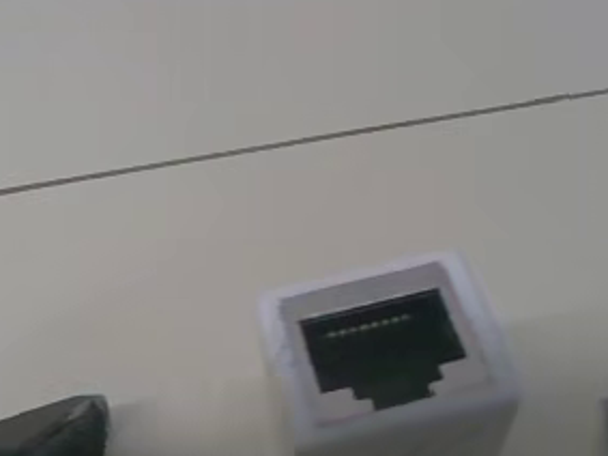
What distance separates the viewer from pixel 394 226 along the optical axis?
12.3 cm

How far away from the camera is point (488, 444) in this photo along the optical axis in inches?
3.22

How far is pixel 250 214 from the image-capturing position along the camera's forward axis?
12.5cm

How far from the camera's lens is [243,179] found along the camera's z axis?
0.13m

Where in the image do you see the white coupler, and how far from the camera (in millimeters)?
[396,403], 77 millimeters

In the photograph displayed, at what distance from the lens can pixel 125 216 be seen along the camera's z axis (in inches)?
4.93

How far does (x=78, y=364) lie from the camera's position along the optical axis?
108 millimetres

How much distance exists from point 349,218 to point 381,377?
0.05 m

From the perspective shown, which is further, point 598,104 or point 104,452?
point 598,104

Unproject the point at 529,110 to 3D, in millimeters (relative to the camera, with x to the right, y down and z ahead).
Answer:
(35, -18, 136)

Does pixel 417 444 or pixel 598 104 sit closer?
pixel 417 444

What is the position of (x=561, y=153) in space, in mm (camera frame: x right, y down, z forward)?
(39, -11, 131)

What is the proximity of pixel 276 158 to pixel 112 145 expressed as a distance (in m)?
0.03

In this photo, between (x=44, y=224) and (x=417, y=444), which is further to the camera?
(x=44, y=224)

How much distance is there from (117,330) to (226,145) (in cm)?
3.6

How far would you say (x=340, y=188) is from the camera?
128 mm

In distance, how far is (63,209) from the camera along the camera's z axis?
12.7cm
